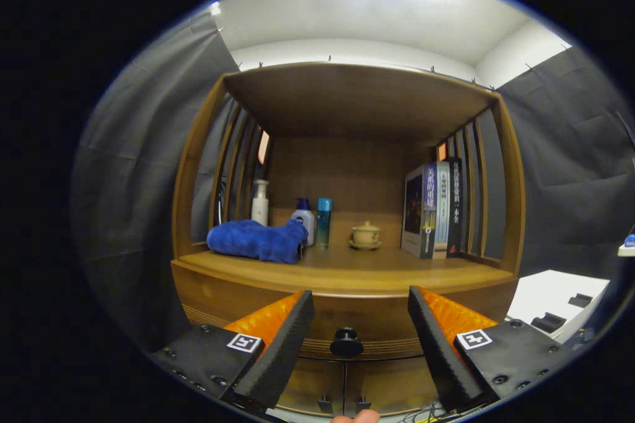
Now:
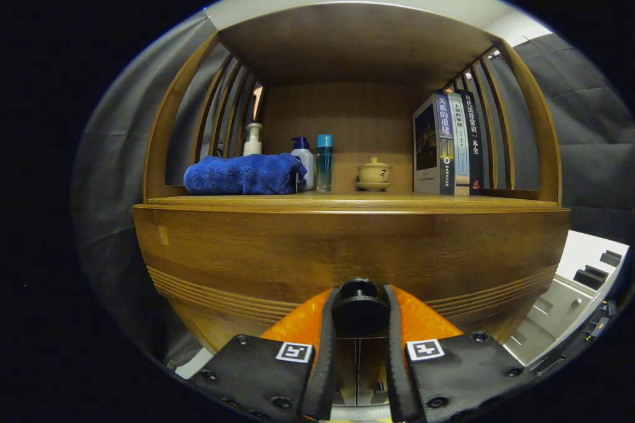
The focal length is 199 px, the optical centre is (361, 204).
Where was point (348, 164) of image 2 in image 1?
[344, 222]
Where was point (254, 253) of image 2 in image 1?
hidden
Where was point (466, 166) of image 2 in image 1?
[445, 234]
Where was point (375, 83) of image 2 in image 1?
[373, 141]
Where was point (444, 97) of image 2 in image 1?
[433, 167]
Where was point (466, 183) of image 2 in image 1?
[444, 248]
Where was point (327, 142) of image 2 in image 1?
[327, 207]
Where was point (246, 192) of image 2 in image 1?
[262, 259]
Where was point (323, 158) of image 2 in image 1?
[323, 220]
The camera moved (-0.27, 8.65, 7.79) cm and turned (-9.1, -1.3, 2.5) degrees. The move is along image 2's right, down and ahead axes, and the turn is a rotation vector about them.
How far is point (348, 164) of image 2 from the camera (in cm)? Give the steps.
Match in image 1: (344, 222)
Lens distortion: too large to triangulate
Estimated depth ≈ 51.2 cm
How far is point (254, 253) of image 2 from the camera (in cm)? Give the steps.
Match in image 1: hidden, so can't triangulate
Estimated depth ≈ 14.0 cm
